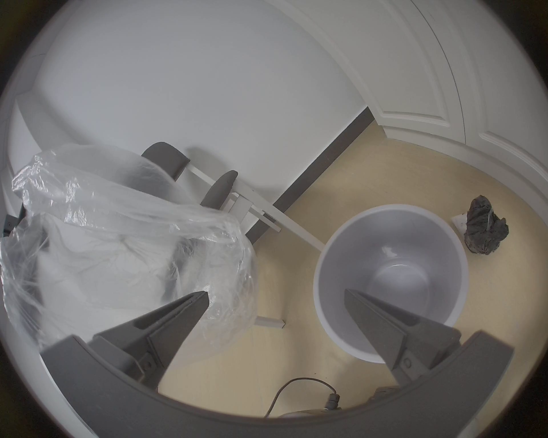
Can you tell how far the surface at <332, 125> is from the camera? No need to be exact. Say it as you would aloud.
Sixty-seven centimetres

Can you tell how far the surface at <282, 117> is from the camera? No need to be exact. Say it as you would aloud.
Sixty-three centimetres

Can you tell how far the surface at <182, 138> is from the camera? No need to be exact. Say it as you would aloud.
Fifty-nine centimetres

